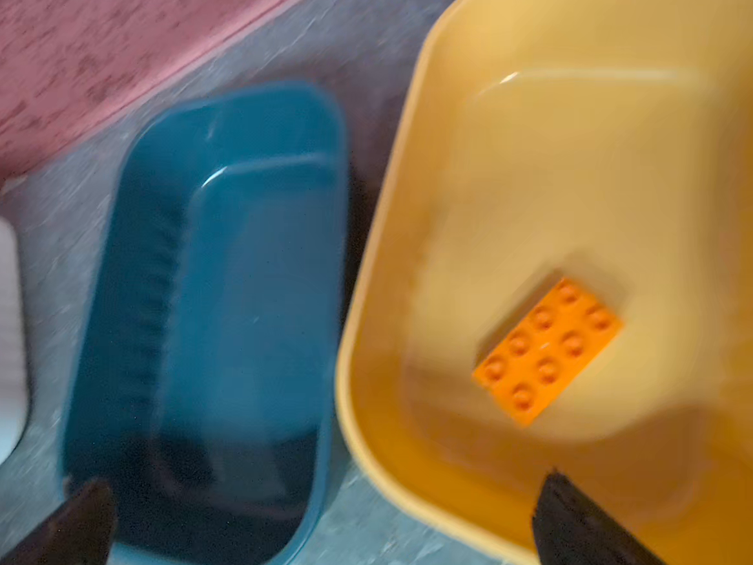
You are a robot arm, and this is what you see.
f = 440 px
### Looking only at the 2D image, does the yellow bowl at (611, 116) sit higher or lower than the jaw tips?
Higher.

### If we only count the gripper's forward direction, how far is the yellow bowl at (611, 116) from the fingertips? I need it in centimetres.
Roughly 18.2 cm.

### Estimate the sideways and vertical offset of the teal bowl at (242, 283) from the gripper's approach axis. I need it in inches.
Left: 1.9 in, down: 2.5 in.

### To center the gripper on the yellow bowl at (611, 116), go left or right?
Right.

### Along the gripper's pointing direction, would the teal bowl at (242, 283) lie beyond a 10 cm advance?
Yep.

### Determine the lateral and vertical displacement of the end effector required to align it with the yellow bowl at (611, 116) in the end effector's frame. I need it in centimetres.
Right: 16.4 cm, up: 4.4 cm.

